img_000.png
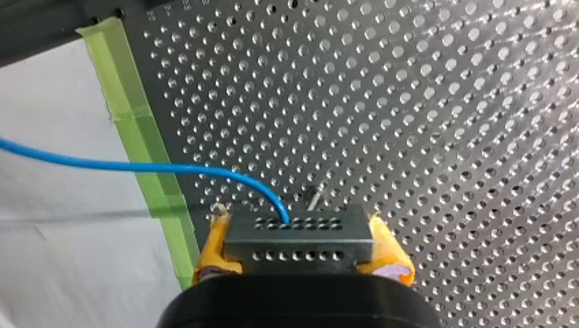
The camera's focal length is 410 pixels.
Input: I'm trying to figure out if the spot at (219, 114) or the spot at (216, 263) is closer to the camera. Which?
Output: the spot at (216, 263)
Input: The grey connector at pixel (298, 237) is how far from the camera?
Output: roughly 4.3 inches
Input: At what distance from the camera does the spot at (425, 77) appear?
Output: roughly 13.8 inches
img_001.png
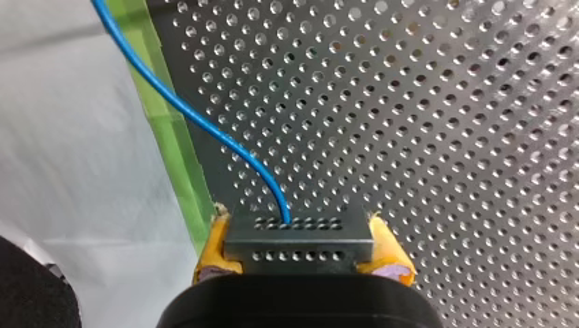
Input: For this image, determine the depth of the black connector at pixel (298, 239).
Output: roughly 4.3 inches
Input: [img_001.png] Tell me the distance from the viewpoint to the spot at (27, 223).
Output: roughly 22.4 inches
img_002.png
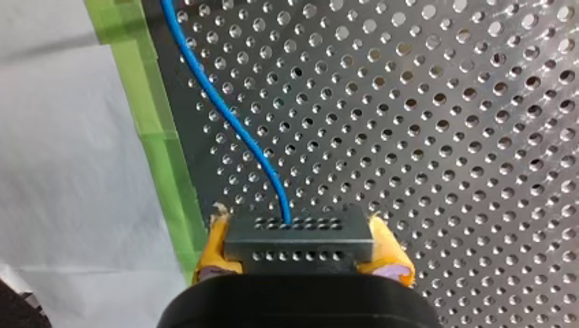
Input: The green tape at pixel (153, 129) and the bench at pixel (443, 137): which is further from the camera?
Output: the green tape
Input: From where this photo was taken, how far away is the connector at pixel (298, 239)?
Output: roughly 4.3 inches
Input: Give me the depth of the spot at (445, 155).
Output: roughly 12.4 inches
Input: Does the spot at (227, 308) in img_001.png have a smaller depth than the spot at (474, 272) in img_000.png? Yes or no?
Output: yes
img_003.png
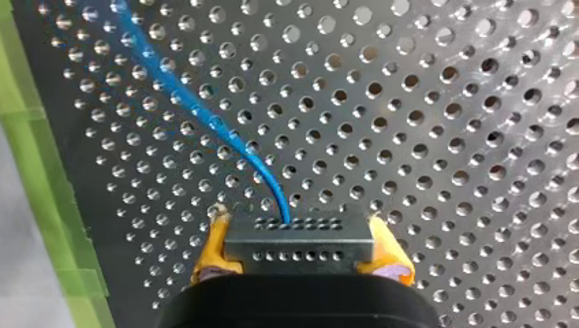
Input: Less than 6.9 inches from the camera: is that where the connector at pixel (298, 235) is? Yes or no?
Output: yes
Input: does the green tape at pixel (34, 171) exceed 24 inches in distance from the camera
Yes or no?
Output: no
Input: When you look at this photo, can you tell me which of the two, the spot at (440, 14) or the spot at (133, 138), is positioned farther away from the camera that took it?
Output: the spot at (133, 138)
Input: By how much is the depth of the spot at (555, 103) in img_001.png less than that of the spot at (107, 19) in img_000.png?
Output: 3.8 inches
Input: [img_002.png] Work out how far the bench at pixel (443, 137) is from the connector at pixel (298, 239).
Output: roughly 9.2 inches
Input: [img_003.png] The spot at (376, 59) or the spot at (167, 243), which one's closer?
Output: the spot at (376, 59)
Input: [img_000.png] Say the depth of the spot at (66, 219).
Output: roughly 20.9 inches
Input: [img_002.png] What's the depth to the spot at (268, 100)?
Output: roughly 13.1 inches
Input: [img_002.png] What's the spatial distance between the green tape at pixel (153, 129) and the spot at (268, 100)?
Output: roughly 4.5 inches
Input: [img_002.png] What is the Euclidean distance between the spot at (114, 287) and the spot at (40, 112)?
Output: roughly 8.4 inches
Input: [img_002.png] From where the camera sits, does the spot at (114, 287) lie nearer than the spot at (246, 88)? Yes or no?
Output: no
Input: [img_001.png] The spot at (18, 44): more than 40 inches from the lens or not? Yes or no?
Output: no
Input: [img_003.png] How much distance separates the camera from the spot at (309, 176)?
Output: roughly 10.3 inches
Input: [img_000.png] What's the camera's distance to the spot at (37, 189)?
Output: roughly 20.6 inches
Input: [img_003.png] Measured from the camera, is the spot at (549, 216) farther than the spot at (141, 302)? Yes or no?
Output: no
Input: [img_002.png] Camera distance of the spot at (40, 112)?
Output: roughly 15.9 inches
